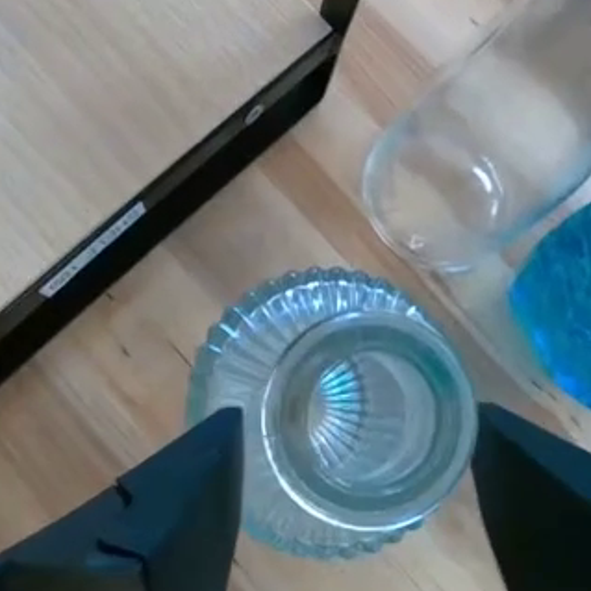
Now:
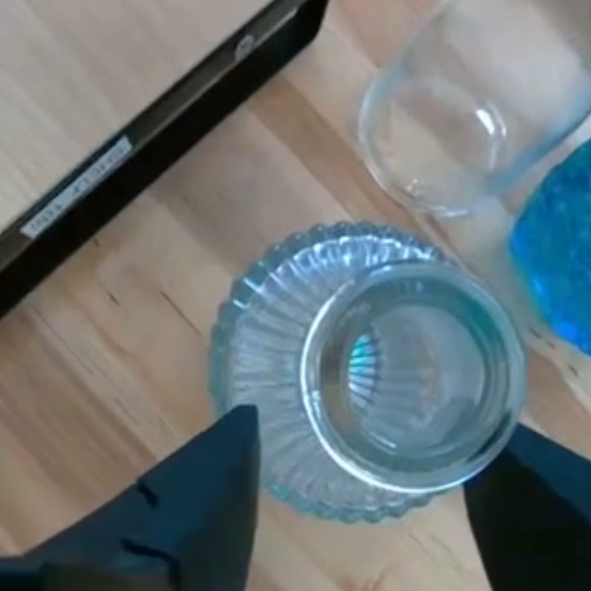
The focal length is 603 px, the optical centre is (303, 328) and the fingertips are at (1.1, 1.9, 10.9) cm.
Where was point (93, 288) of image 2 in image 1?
[106, 340]
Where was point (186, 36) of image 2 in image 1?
[199, 105]
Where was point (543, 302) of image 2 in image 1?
[544, 356]
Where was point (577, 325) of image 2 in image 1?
[577, 379]
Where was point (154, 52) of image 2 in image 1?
[169, 121]
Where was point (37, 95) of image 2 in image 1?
[58, 163]
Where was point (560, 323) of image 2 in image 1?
[561, 376]
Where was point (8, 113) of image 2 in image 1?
[30, 181]
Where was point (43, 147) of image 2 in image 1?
[62, 212]
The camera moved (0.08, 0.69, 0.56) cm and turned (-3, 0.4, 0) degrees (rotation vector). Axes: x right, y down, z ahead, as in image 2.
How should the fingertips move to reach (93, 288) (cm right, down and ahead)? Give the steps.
In image 1: (106, 340)
Lens distortion: small, but the shift is too small to rely on once the turn is undone
Estimated depth ≈ 19.7 cm
Right of the camera = (x - centre x) · depth / focal length = (93 - 303) · 19.7 / 603 = -6.9 cm
Down from the camera = (y - centre y) · depth / focal length = (288 - 328) · 19.7 / 603 = -1.3 cm
Offset = (right, down, depth) - fingertips = (-6.9, -1.3, 19.7) - (1.1, 1.9, 10.9) = (-8.0, -3.2, 8.8) cm
If I closed now, would that point be between the fingertips? no
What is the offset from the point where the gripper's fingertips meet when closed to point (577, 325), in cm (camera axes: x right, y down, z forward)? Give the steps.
In image 1: (577, 379)
Lens distortion: small
Without the rotation = (577, 379) rotated by (3, -0.4, 0) degrees = (571, 347)
Parallax in y = 347 - 325 = 22 px
Pixels from centre = 347 - 328 = 19 px
Depth = (focal length · move down - pixels from centre · move ahead) / parallax = (603 · 0.69 - 19 · 0.56) / 22 = (416.07 - 10.64) / 22 = 405.43 / 22 = 18.4 cm
Right of the camera = (x - centre x) · depth / focal length = (577 - 303) · 18.4 / 603 = 8.4 cm
Down from the camera = (y - centre y) · depth / focal length = (325 - 328) · 18.4 / 603 = -0.1 cm
Offset = (right, down, depth) - fingertips = (8.4, -0.1, 18.4) - (1.1, 1.9, 10.9) = (7.3, -2.0, 7.5) cm
If I closed now, would that point be between the fingertips? no
